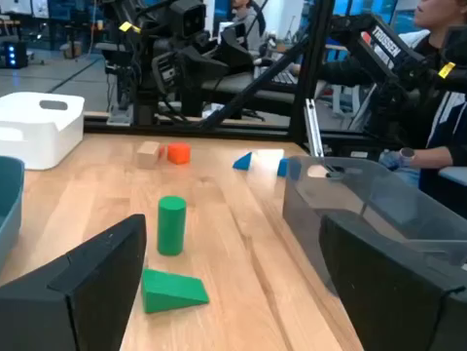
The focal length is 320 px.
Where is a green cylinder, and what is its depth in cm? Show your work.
Position in the image: (172, 204)
Edges: (169, 255), (173, 196)
Size in the image = √((173 - 169)² + (255 - 196)²) = 59 px
Physical size ≈ 6.5 cm
Depth = focal length × physical size / size in the image = 320 × 6.5 / 59 = 35.3 cm
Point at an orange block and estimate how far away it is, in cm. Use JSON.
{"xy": [178, 149], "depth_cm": 56.9}
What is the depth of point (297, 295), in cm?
30.9
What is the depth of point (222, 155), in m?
0.636
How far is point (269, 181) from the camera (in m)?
0.546
